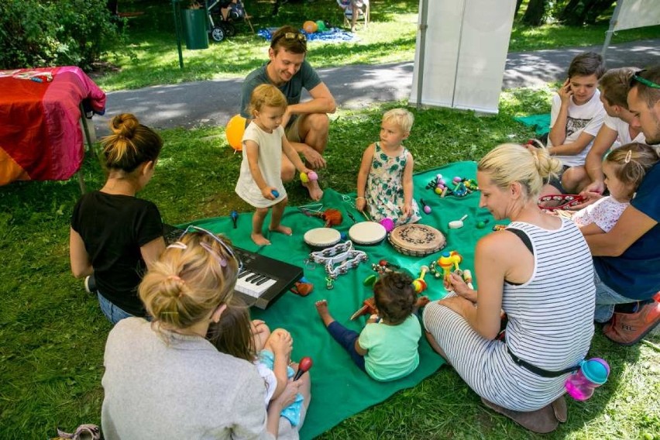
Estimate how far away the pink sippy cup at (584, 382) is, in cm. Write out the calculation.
Edges: (605, 360), (569, 396)
Actual span ~ 26.0 cm
Apparent span = sqrt((605 - 569)**2 + (396 - 360)**2) = 51 px
Focal length ~ 430 px
Distance = focal length * actual span / apparent span = 430 * 26.0 / 51 = 219.2 cm
